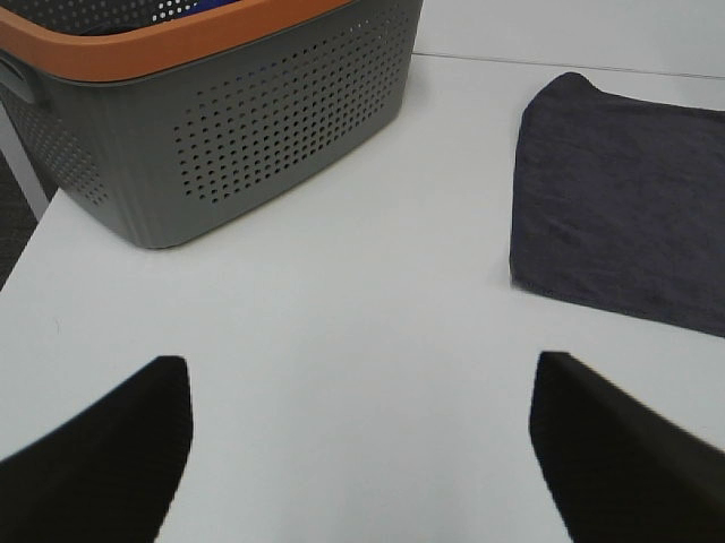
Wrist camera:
Question: Does the camera see the point at (344, 520) at a greater distance than the towel @ (629, 216)? True or false?
Answer: false

Question: Report the depth value at the point at (469, 421). Measure in centimeters.
Answer: 39

Question: depth of the point at (316, 27)
Measure in centimeters.
Answer: 41

Question: Quick one: the point at (308, 341) nearer the lens than the point at (137, 412)? True or false?
Answer: false

Question: Please verify whether the lens is less than 45cm from the point at (503, 80). True or false?
Answer: false

Question: What's the depth of the point at (267, 260) in this frame, in centimeters?
Answer: 47

Question: Find the distance between the towel @ (629, 216) and the point at (344, 520). Measure in centimeters.
Answer: 38

